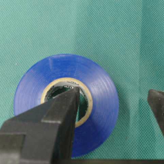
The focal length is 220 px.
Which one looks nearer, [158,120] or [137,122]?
[158,120]

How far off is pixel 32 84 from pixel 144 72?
91 millimetres

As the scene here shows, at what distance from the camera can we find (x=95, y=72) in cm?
15.4

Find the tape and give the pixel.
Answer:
(101, 99)

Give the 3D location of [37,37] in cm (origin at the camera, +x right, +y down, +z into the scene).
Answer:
(-3.7, -3.7, 18.2)

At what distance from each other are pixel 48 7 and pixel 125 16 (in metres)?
0.066

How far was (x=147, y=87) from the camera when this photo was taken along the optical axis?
17.8cm

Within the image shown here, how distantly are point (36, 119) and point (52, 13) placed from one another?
125mm

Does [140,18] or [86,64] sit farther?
[140,18]

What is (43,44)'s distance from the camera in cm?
18.0

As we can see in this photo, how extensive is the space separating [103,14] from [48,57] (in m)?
0.070

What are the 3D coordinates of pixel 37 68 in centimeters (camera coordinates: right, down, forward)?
(-3.0, -0.9, 15.1)

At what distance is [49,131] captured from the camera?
0.078 meters

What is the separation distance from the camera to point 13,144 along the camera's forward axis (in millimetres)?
72

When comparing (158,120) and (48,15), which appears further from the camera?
(48,15)

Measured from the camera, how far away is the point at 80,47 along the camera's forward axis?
18.2 cm

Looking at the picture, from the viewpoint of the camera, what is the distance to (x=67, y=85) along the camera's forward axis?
170mm

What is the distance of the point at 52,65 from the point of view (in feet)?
0.499
